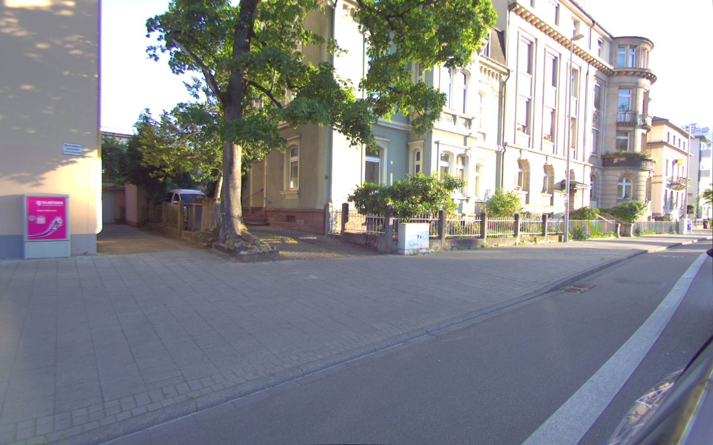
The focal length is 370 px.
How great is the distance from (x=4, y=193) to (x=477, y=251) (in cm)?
1274

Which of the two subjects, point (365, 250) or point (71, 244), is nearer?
point (71, 244)

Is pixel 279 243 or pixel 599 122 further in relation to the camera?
pixel 599 122

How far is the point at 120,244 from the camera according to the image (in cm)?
1118

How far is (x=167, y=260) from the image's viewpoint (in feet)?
27.0

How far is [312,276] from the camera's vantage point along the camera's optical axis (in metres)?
7.58

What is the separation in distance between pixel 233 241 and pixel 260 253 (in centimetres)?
104

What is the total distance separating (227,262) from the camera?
27.7ft

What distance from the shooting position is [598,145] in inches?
1243

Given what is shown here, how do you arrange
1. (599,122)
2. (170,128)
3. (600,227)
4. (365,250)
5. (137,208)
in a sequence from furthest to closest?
(599,122) → (600,227) → (137,208) → (170,128) → (365,250)

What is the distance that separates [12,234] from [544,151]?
87.7 feet

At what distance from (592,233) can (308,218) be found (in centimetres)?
1665

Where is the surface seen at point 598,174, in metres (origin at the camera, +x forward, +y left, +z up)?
(31.45, -21.10, 3.63)

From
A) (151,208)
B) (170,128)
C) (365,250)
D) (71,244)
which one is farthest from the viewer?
(151,208)

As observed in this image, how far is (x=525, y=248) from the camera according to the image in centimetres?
1405

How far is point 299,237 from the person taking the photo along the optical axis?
13.3 meters

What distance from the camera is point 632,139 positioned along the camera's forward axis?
32245 mm

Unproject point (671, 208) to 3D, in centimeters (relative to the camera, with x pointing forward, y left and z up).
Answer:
(4538, -3936, 110)

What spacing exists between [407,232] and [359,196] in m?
2.22

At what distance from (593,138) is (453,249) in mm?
24823

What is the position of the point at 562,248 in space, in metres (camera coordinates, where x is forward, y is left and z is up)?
(14.86, -8.51, -1.18)

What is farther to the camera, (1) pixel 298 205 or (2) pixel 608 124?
(2) pixel 608 124

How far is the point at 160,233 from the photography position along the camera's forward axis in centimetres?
1592
